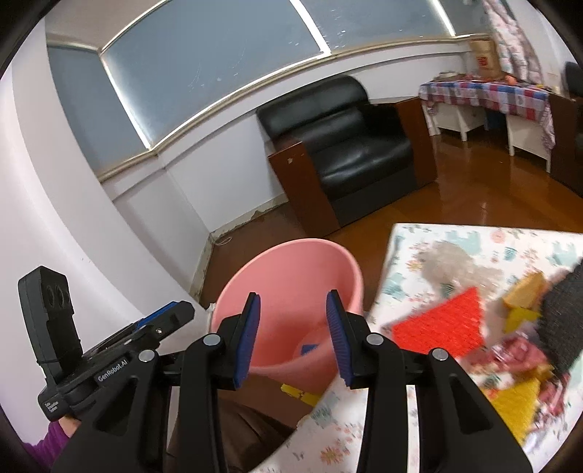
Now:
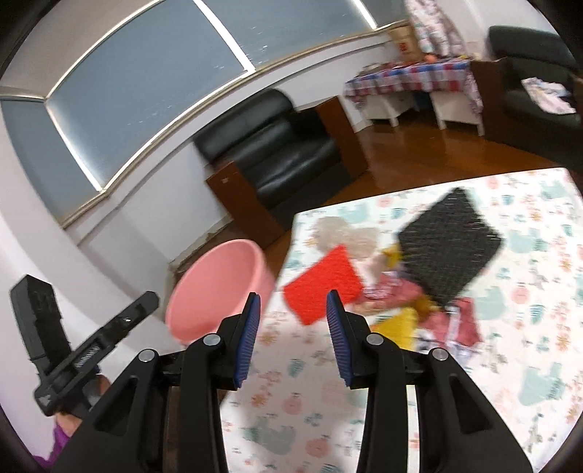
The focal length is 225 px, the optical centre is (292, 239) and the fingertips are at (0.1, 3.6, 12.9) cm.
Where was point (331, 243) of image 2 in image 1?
[454, 279]
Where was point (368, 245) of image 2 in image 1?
[487, 288]
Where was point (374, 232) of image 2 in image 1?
[499, 276]
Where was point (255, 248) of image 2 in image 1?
[351, 258]
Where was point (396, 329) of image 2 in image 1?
[522, 401]
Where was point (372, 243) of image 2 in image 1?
[491, 287]
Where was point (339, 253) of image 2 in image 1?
[472, 298]
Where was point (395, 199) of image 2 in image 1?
[507, 236]
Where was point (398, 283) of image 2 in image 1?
[527, 348]
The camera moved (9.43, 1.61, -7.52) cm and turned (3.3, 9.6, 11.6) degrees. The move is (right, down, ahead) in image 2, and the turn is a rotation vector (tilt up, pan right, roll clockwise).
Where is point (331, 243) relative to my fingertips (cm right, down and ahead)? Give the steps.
Same point in image 1: (454, 279)
Lens distortion: too large to triangulate
Estimated depth ≈ 29.2 cm
Right of the camera = (x − centre x) × depth / focal length = (331 − 292) × 29.2 / 225 = 5.1 cm
Down from the camera = (y − centre y) × depth / focal length = (243 − 239) × 29.2 / 225 = 0.5 cm
Offset = (right, down, depth) − fingertips = (5.1, 0.5, 29.2) − (0.1, 3.6, 12.9) = (5.0, -3.1, 16.3) cm
Between the fingers? no
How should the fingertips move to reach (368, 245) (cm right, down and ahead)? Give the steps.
Same point in image 1: (487, 288)
Lens distortion: too large to triangulate
Estimated depth ≈ 27.3 cm
Right of the camera ≈ 9.6 cm
Down from the camera ≈ 0.7 cm
Offset = (right, down, depth) − fingertips = (9.6, 0.7, 27.3) − (0.1, 3.6, 12.9) = (9.5, -2.9, 14.4) cm
Between the fingers? no
